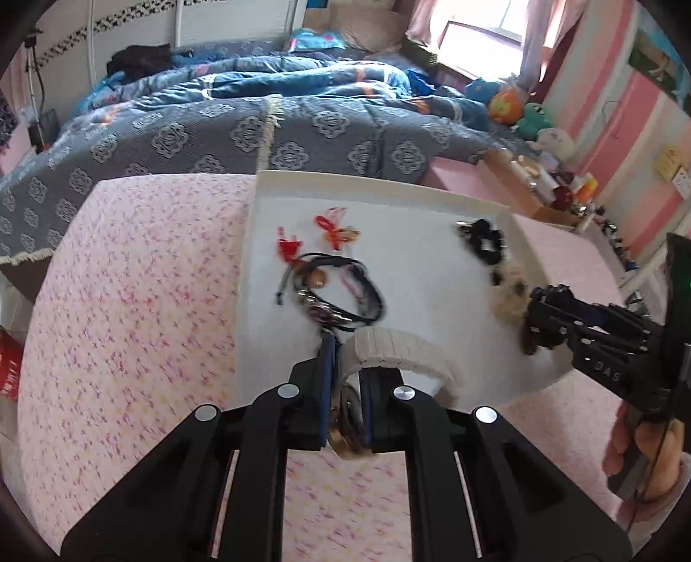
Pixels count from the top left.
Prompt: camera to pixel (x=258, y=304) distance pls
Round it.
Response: 20cm

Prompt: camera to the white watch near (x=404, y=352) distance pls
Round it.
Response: 10cm

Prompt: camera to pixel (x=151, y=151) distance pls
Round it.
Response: 40cm

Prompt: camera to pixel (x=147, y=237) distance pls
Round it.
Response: 21cm

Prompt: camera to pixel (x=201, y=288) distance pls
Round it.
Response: 20cm

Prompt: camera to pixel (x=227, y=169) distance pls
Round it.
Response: 51cm

